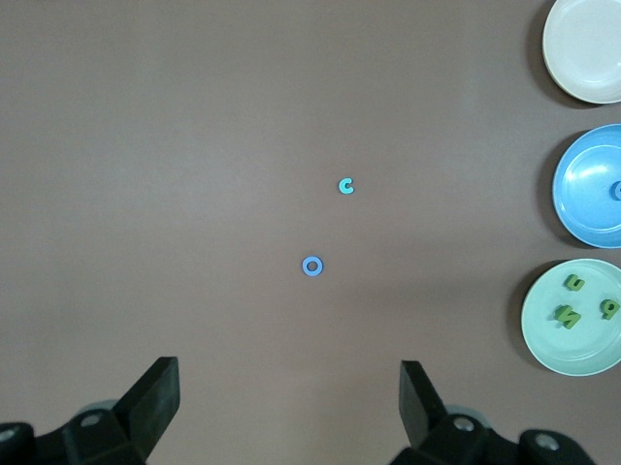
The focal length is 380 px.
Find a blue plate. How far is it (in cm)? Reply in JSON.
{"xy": [587, 176], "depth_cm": 61.6}
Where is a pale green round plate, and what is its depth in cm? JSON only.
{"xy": [570, 317], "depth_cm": 62.2}
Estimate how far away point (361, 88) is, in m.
0.608
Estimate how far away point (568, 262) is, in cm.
60.3
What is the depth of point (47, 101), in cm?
60.9
